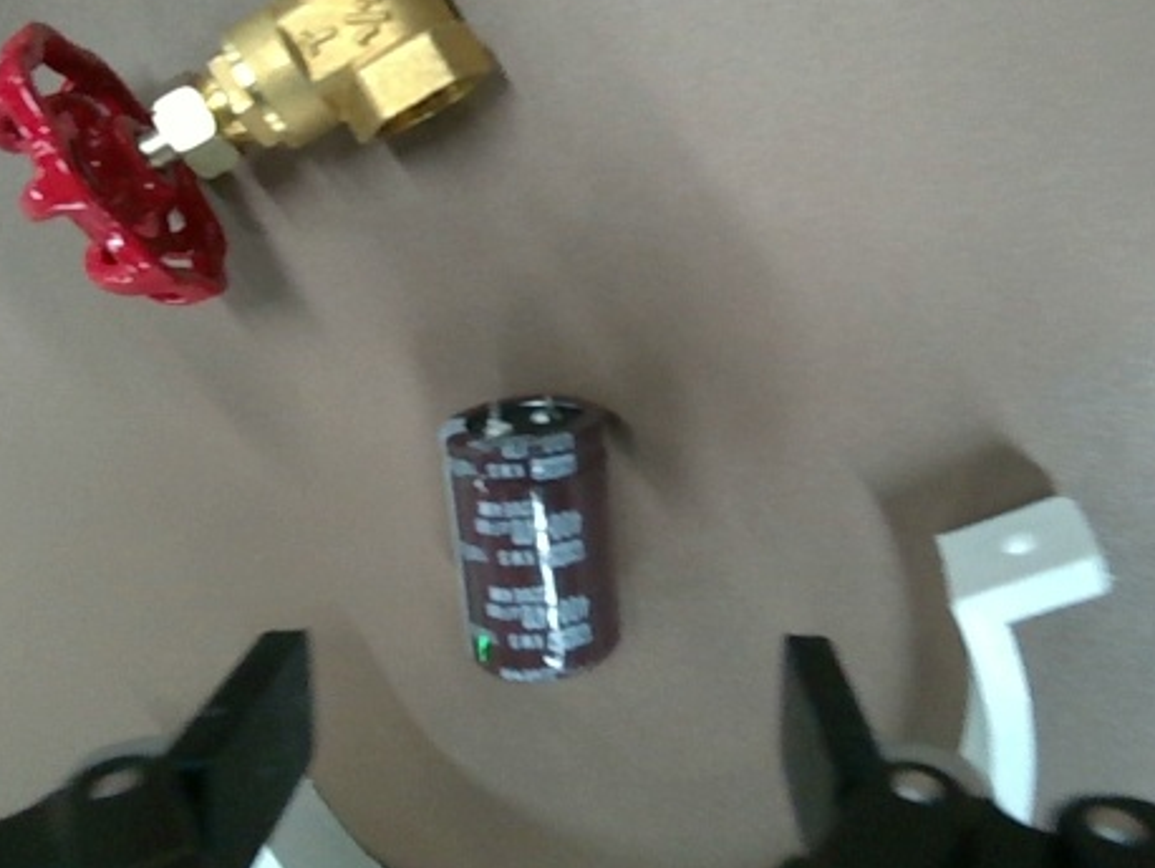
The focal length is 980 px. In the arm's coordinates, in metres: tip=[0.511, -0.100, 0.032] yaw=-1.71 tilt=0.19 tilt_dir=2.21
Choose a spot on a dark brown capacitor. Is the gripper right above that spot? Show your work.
Dark brown capacitor: at (530, 541)
Where the gripper would land: (558, 661)
Error right in the picture ≈ -0.004 m
Error up in the picture ≈ 0.023 m
Picture right, in the arm's axes = (cos(yaw), sin(yaw)) = (cos(-1.71), sin(-1.71)) = (-0.139, -0.990)
Picture up, in the arm's axes = (-sin(yaw), cos(yaw)) = (0.990, -0.139)
Move = error right * picture right + error up * picture up = -0.004 * (-0.139, -0.990) + 0.023 * (0.990, -0.139) = (0.023, 0.001) m
Goal = tip + move = (0.511, -0.100) + (0.023, 0.001) = (0.534, -0.099) m
Distance to move = sqrt(0.023^2 + 0.001^2) = 0.023 m
Lined up (within 0.02 m)? 0.023 >= 0.02, so no
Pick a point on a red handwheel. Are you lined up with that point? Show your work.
Red handwheel: at (104, 170)
Where the gripper would land: (558, 661)
Error right in the picture ≈ -0.069 m
Error up in the picture ≈ 0.089 m
Picture right, in the arm's axes = (cos(yaw), sin(yaw)) = (cos(-1.71), sin(-1.71)) = (-0.139, -0.990)
Picture up, in the arm's axes = (-sin(yaw), cos(yaw)) = (0.990, -0.139)
Move = error right * picture right + error up * picture up = -0.069 * (-0.139, -0.990) + 0.089 * (0.990, -0.139) = (0.098, 0.056) m
Goal = tip + move = (0.511, -0.100) + (0.098, 0.056) = (0.609, -0.044) m
Distance to move = sqrt(0.098^2 + 0.056^2) = 0.113 m
Lined up (within 0.02 m)? 0.113 >= 0.02, so no
